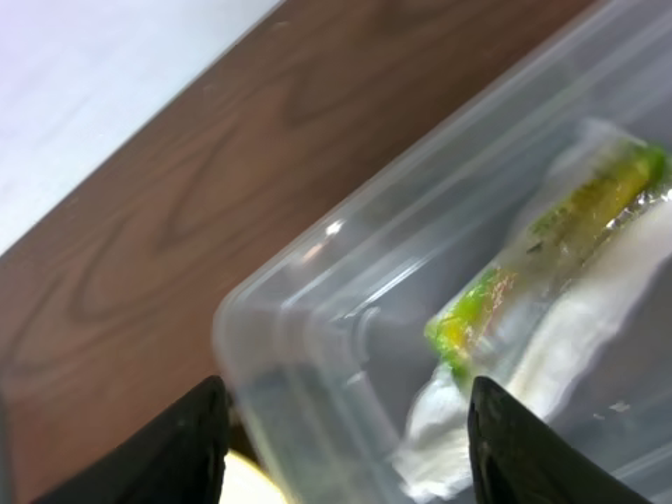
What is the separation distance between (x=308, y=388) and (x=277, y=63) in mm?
240

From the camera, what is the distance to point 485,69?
10.65 inches

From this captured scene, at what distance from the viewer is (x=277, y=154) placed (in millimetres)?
323

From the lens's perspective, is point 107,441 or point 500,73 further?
point 107,441

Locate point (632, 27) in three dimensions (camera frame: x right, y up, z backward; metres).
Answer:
(0.119, 0.090, -0.179)

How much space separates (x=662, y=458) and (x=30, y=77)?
0.427 metres

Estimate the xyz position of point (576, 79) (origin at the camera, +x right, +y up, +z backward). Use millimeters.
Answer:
(102, 73, -189)

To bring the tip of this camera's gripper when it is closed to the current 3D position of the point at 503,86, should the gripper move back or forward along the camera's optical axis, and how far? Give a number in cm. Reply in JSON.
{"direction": "forward", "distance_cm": 6.9}

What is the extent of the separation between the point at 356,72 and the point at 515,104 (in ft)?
0.514

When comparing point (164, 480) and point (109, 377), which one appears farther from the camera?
point (109, 377)

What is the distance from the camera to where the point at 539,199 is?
0.219 m

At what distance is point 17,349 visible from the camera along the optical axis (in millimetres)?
400

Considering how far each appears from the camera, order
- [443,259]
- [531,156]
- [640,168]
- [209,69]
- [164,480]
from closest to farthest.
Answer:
[164,480] → [640,168] → [531,156] → [443,259] → [209,69]

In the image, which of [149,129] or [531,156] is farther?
[149,129]

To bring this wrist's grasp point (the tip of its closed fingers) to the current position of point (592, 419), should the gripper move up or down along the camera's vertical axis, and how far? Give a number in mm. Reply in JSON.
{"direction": "down", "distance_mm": 45}

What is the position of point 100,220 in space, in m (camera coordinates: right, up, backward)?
(-0.199, 0.027, -0.386)

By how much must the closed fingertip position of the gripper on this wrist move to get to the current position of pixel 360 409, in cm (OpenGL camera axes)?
(1.3, -5.5, -16.2)

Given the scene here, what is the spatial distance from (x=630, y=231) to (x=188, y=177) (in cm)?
29.4

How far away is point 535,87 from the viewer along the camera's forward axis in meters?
0.175

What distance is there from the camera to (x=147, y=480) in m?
0.062

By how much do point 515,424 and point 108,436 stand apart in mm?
349

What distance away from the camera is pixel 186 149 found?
1.181 feet

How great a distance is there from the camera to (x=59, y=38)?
11.71 inches

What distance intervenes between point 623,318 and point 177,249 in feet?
0.952

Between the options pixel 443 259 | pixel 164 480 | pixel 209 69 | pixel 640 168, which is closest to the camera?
pixel 164 480

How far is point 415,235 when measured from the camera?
9.54 inches

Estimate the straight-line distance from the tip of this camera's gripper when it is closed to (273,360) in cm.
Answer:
10.6
